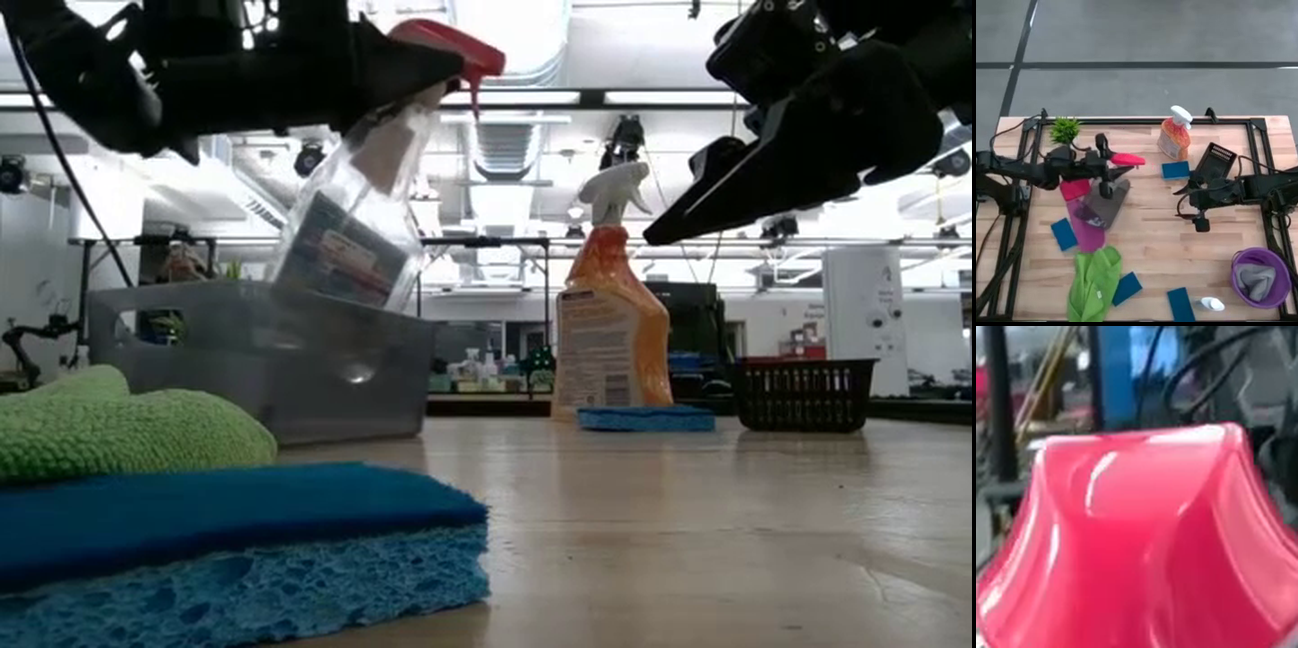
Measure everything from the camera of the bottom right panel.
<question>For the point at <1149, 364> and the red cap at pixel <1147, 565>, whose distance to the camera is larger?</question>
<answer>the point at <1149, 364></answer>
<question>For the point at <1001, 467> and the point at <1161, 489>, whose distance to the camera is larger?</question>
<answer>the point at <1001, 467></answer>
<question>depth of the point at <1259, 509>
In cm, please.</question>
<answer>about 7.5 cm</answer>
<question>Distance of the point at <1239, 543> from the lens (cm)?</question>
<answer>about 6.9 cm</answer>
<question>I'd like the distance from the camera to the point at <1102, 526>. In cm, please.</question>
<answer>about 6.6 cm</answer>
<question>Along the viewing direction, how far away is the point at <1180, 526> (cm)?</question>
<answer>about 6.6 cm</answer>
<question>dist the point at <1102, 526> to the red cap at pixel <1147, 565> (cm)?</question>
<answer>about 0.7 cm</answer>
